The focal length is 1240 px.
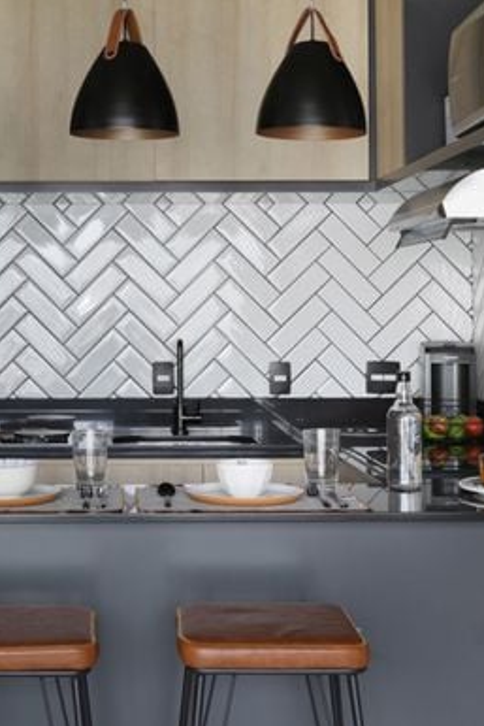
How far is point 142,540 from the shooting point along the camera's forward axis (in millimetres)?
2811

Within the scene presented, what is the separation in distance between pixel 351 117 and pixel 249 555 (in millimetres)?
1055

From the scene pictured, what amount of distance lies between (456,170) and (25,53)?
5.27 ft

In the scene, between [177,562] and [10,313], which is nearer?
[177,562]

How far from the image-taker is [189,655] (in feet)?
7.50

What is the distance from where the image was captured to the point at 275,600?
2.81 m

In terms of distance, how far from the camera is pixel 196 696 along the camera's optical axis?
238 centimetres

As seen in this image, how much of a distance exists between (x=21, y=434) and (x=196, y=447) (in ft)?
2.27

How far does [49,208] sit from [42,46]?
2.21ft

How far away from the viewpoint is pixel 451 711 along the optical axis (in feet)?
9.26

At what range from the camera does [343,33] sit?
14.5 feet

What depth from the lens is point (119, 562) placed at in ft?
9.20

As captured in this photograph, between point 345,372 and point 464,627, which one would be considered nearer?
point 464,627

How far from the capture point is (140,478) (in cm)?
414

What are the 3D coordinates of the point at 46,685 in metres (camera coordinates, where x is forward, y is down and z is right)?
(2.75, 0.71, -0.44)

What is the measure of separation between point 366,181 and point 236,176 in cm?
46

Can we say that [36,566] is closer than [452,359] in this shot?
Yes

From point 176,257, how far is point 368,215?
2.51ft

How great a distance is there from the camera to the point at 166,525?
2.81 m

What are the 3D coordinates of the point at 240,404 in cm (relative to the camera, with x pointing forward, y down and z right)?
(479, 16, -1)

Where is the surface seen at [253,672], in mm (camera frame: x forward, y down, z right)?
(2266, 556, 18)
